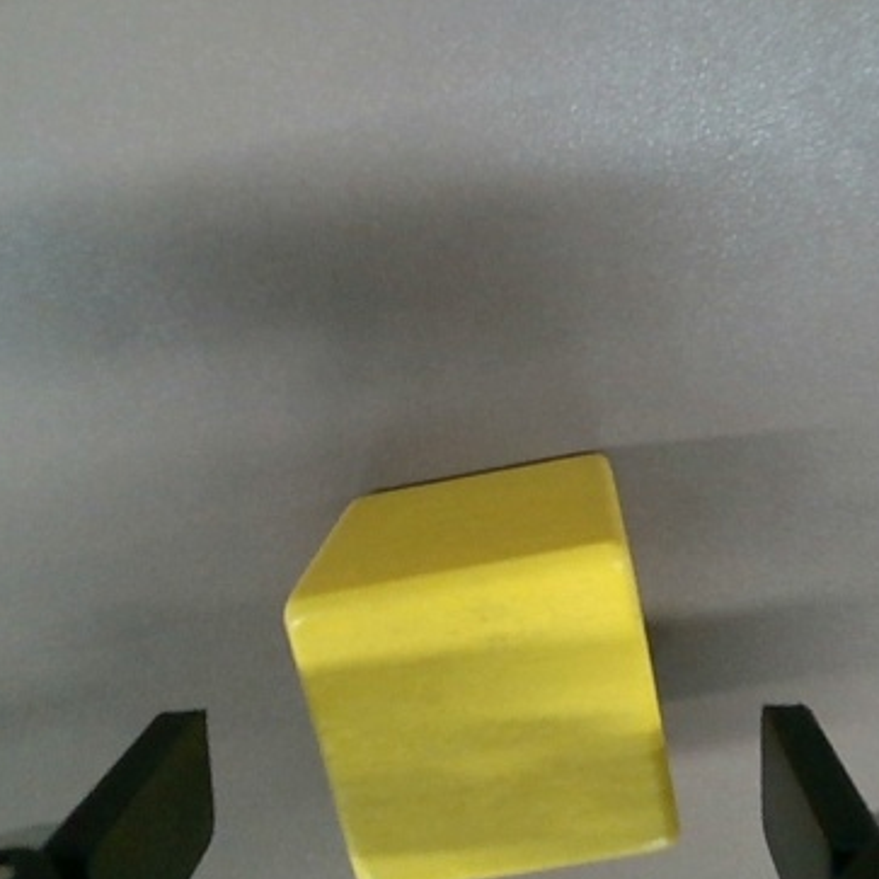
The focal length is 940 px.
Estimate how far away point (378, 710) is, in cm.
13.7
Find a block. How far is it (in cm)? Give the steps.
Pixel: (492, 679)
Endpoints: (311, 711), (649, 646)
Apparent span = sqrt((649 - 311)^2 + (711 - 646)^2) = 344 px
Physical span: about 5.0 cm
Depth = focal length * physical span / apparent span = 940 * 5.0 / 344 = 13.7 cm
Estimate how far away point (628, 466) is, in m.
0.18
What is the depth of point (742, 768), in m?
0.19
